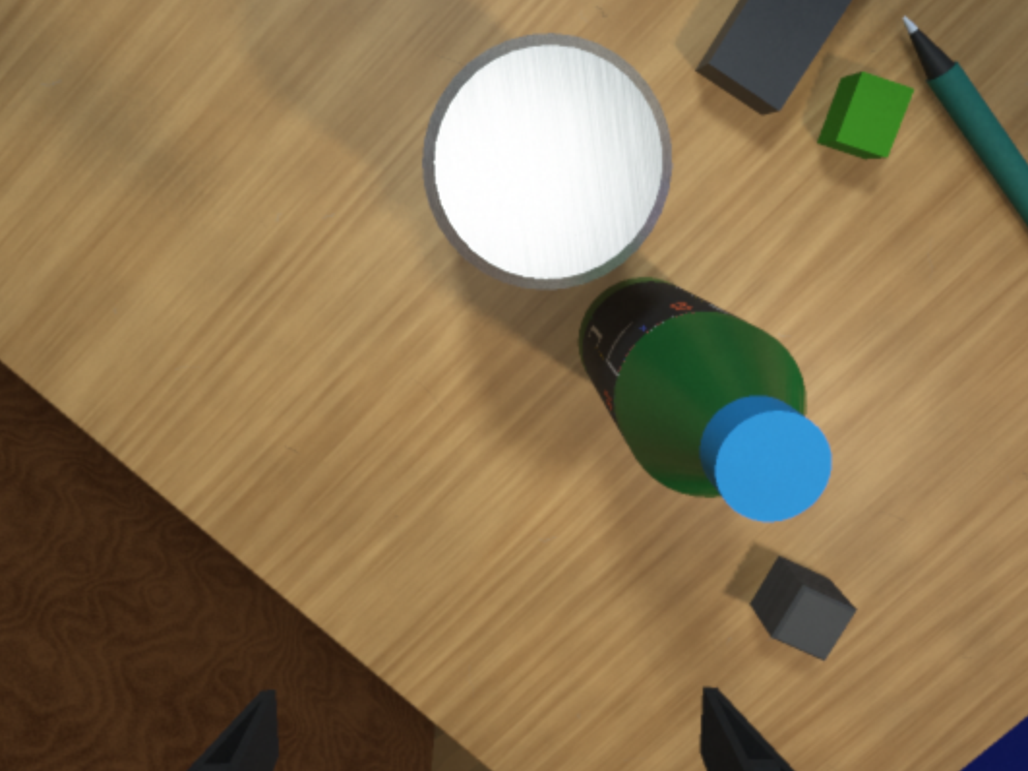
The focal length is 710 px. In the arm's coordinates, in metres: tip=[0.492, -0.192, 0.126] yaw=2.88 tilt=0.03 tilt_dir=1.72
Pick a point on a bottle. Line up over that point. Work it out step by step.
Bottle: pixel (705, 400)
Going straight down, the gripper lands at: (484, 404)
Error right in the image: about 0.061 m
Error up in the image: about 0.041 m
Image right, in the arm's axes = (cos(yaw), sin(yaw)) = (cos(2.88), sin(2.88)) = (-0.966, 0.259)
Image up, in the arm's axes = (-sin(yaw), cos(yaw)) = (-0.259, -0.966)
Move = error right * image right + error up * image up = 0.061 * (-0.966, 0.259) + 0.041 * (-0.259, -0.966) = (-0.070, -0.024) m
Target = tip + move = (0.492, -0.192) + (-0.070, -0.024) = (0.422, -0.216) m
Distance to move = sqrt((-0.070)^2 + (-0.024)^2) = 0.074 m
Lined up to begin with (within 0.02 m)? 0.074 >= 0.02, so no
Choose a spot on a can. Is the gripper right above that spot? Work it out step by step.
Can: pixel (546, 161)
Going straight down, the gripper lands at: (484, 404)
Error right in the image: about 0.018 m
Error up in the image: about 0.107 m
Image right, in the arm's axes = (cos(yaw), sin(yaw)) = (cos(2.88), sin(2.88)) = (-0.966, 0.259)
Image up, in the arm's axes = (-sin(yaw), cos(yaw)) = (-0.259, -0.966)
Move = error right * image right + error up * image up = 0.018 * (-0.966, 0.259) + 0.107 * (-0.259, -0.966) = (-0.045, -0.099) m
Target = tip + move = (0.492, -0.192) + (-0.045, -0.099) = (0.447, -0.291) m
Distance to move = sqrt((-0.045)^2 + (-0.099)^2) = 0.109 m
Lined up (within 0.02 m)? 0.109 >= 0.02, so no
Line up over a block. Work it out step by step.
Block: pixel (802, 609)
Going straight down, the gripper lands at: (484, 404)
Error right in the image: about 0.145 m
Error up in the image: about -0.090 m
Image right, in the arm's axes = (cos(yaw), sin(yaw)) = (cos(2.88), sin(2.88)) = (-0.966, 0.259)
Image up, in the arm's axes = (-sin(yaw), cos(yaw)) = (-0.259, -0.966)
Move = error right * image right + error up * image up = 0.145 * (-0.966, 0.259) + (-0.090) * (-0.259, -0.966) = (-0.117, 0.124) m
Target = tip + move = (0.492, -0.192) + (-0.117, 0.124) = (0.375, -0.068) m
Distance to move = sqrt((-0.117)^2 + 0.124^2) = 0.170 m
Lined up to begin with (within 0.02 m)? 0.170 >= 0.02, so no
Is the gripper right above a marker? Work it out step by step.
Marker: pixel (1005, 163)
Going straight down, the gripper lands at: (484, 404)
Error right in the image: about 0.225 m
Error up in the image: about 0.111 m
Image right, in the arm's axes = (cos(yaw), sin(yaw)) = (cos(2.88), sin(2.88)) = (-0.966, 0.259)
Image up, in the arm's axes = (-sin(yaw), cos(yaw)) = (-0.259, -0.966)
Move = error right * image right + error up * image up = 0.225 * (-0.966, 0.259) + 0.111 * (-0.259, -0.966) = (-0.246, -0.049) m
Target = tip + move = (0.492, -0.192) + (-0.246, -0.049) = (0.246, -0.241) m
Distance to move = sqrt((-0.246)^2 + (-0.049)^2) = 0.251 m
Lined up (within 0.02 m)? 0.251 >= 0.02, so no
